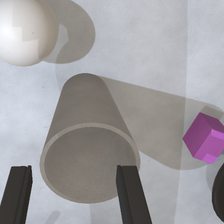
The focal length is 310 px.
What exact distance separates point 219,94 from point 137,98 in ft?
0.273

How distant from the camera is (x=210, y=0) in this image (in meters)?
0.273

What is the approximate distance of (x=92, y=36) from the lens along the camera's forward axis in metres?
0.275

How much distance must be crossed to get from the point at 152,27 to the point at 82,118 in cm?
12.7

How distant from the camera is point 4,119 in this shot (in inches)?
11.99

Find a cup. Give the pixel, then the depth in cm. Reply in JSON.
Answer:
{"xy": [86, 149], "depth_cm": 26.5}

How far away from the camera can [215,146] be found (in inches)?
11.98

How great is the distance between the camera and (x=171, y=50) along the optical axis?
29.0 cm

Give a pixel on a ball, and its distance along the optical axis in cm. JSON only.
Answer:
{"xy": [21, 29], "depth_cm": 21.1}

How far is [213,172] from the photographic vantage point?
0.367 metres

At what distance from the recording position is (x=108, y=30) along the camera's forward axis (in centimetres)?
27.4

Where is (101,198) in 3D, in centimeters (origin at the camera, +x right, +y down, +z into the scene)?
(-0.8, 6.2, 22.0)

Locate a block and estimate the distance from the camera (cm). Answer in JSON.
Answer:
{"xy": [206, 138], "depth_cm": 29.9}

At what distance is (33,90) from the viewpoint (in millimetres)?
293

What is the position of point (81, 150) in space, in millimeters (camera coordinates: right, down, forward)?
(-27, 33, 263)
